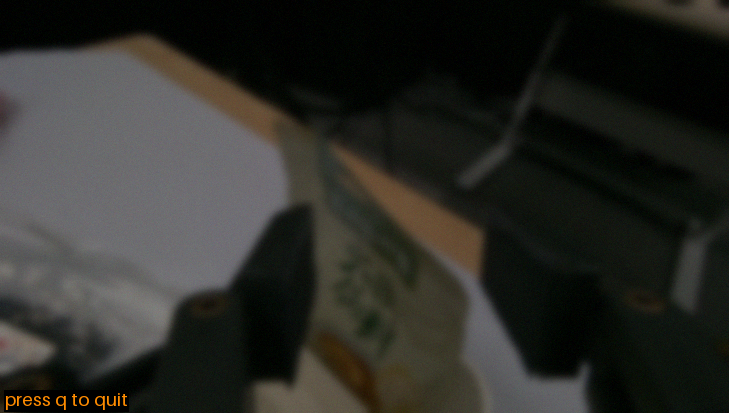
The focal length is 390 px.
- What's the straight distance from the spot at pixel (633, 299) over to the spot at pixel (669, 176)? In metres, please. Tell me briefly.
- Around 2.15 meters.
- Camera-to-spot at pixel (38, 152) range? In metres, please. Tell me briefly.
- It's roughly 0.39 meters from the lens.
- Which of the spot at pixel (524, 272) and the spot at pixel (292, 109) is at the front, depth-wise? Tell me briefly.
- The spot at pixel (524, 272) is closer to the camera.
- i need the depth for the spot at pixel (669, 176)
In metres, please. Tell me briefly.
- 1.74 meters, roughly.
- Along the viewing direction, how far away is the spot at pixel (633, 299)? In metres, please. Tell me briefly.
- Maybe 0.07 meters.
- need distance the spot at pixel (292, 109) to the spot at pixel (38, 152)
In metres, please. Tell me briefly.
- Best guess: 1.25 meters.
